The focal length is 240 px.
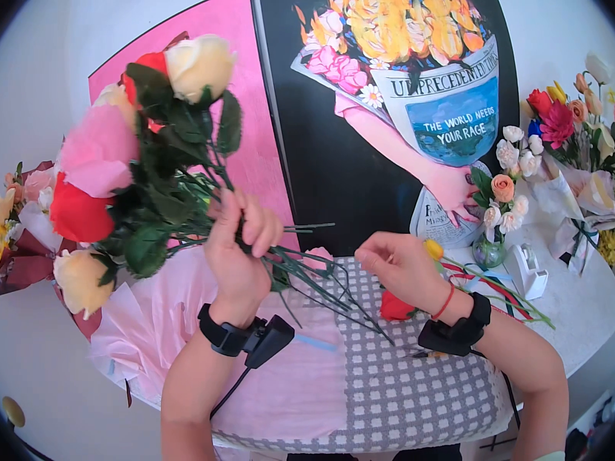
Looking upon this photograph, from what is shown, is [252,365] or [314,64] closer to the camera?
[252,365]

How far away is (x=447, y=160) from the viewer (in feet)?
1.13

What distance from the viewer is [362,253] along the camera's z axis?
0.882ft

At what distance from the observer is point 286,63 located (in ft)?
1.01

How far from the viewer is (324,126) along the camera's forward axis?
355 mm

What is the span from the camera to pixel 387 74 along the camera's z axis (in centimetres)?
29.4

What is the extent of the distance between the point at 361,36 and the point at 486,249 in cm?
43.7

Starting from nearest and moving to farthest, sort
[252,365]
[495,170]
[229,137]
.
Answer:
[229,137]
[252,365]
[495,170]

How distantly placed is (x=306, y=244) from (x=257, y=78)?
32.1 cm

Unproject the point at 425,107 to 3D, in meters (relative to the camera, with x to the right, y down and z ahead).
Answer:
(0.189, -0.198, 0.309)

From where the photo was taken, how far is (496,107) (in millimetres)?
276

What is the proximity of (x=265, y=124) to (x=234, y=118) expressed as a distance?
0.728 ft

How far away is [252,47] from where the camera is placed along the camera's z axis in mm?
294

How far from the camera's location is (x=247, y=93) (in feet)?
1.11

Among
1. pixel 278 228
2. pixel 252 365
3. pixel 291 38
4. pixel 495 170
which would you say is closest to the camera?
pixel 278 228

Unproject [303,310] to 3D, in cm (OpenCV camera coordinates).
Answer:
(-0.7, 13.3, 37.8)

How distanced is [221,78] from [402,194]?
0.35m

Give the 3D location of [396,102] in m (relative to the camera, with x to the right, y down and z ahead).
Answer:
(0.140, -0.202, 0.314)

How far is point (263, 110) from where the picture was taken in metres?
0.35

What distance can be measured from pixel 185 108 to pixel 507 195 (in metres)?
0.43

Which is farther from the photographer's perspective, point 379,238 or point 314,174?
point 314,174

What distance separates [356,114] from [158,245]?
32.8 cm

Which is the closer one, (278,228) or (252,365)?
(278,228)
